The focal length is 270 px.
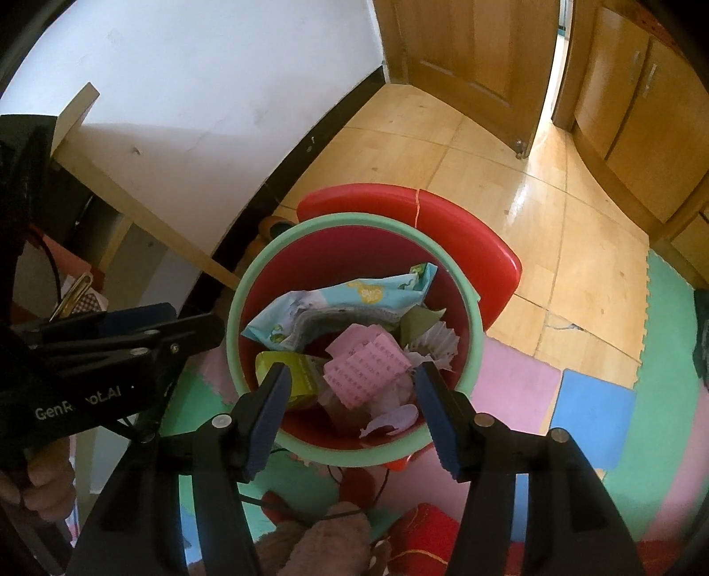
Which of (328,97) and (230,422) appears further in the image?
(328,97)

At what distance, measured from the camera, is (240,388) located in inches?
9.01

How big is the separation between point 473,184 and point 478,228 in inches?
28.19

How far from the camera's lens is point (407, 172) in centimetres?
89.8

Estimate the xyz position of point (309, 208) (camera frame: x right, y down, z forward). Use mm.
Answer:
(-56, -109, 320)

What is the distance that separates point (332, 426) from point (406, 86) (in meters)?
1.560

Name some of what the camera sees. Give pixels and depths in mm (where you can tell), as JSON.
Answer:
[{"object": "yellow box", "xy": [275, 357]}, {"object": "light blue wrapper", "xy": [346, 306], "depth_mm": 242}, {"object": "white plastic disc", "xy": [395, 419], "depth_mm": 250}]

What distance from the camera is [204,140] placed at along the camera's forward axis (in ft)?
1.955

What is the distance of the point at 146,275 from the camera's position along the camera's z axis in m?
0.573

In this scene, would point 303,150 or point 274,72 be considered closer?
point 274,72

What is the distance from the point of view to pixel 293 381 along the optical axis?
257mm

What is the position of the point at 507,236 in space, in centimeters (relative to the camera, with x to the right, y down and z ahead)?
(47.2, -18.9, 74.0)

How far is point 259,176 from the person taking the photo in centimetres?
84.6

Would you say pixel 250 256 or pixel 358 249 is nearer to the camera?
pixel 358 249

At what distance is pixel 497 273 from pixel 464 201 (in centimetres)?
66.3

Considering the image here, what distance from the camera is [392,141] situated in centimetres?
97.3

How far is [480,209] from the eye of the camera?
0.789m

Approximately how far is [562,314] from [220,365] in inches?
42.35
